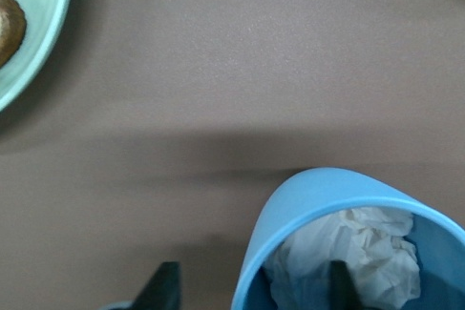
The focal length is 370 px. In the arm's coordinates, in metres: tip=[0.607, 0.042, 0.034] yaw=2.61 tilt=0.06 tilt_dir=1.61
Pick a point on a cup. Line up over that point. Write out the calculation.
Cup: at (459, 286)
Where the gripper would land: (253, 278)
Gap right in the image ≈ 0.073 m
Gap up in the image ≈ 0.015 m, ignoring height (the point only appears below the landing spot because of the viewpoint)
Image right, in the arm's axes = (cos(yaw), sin(yaw)) = (cos(2.61), sin(2.61)) = (-0.862, 0.507)
Image up, in the arm's axes = (-sin(yaw), cos(yaw)) = (-0.507, -0.862)
Move = gap right · image right + gap up · image up = 0.073 · (-0.862, 0.507) + 0.015 · (-0.507, -0.862) = (-0.071, 0.024) m
Goal = tip + move = (0.607, 0.042) + (-0.071, 0.024) = (0.536, 0.066) m
Distance to move = √((-0.071)² + 0.024²) = 0.075 m
Lined up to begin with (within 0.02 m)? 0.075 ≥ 0.02, so no
